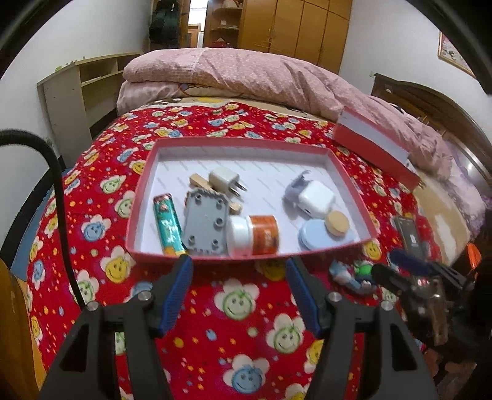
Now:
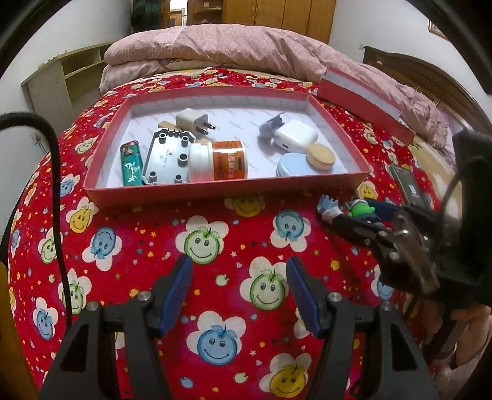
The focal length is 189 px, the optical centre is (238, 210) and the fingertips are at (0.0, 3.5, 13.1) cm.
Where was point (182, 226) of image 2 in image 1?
[220, 287]
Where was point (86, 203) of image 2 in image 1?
[122, 253]
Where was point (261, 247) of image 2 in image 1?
[284, 306]
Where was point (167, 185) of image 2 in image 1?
[209, 256]
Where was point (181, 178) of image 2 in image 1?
[218, 243]
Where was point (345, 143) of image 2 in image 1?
[358, 205]
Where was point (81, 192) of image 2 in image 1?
[114, 240]
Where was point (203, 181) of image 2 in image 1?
[243, 255]
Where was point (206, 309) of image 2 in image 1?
[240, 354]
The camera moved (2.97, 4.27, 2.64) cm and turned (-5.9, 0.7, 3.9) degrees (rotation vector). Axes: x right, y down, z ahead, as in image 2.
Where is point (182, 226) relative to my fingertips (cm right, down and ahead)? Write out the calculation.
Same point in image 1: (220, 287)
Lens distortion: small
Without the rotation = (220, 287) rotated by (5.9, -0.7, -3.9) degrees = (223, 266)
Disparity in x = 223 - 182 = 41 px
Pixels from centre = 223 - 238 = -15 px
Depth = (focal length * move right - pixels from centre * move ahead) / disparity = (189 * 2.97 - (-15) * 2.64) / 41 = (561.33 - (-39.6)) / 41 = 600.93 / 41 = 14.7 cm
Right of the camera ≈ -4.5 cm
Down from the camera ≈ 1.3 cm
Offset = (right, down, depth) - fingertips = (-4.5, 1.3, 14.7) - (0.0, 3.5, 13.1) = (-4.5, -2.2, 1.6) cm
Would closing now pinch that exact spot? no
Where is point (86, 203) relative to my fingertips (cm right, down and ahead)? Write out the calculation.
Same point in image 1: (122, 253)
Lens distortion: too large to triangulate
Depth by eye ≈ 14.2 cm
Right of the camera ≈ -14.9 cm
Down from the camera ≈ -0.7 cm
Offset = (right, down, depth) - fingertips = (-14.9, -0.7, 14.2) - (0.0, 3.5, 13.1) = (-14.9, -4.2, 1.1) cm
Would closing now pinch that exact spot? no
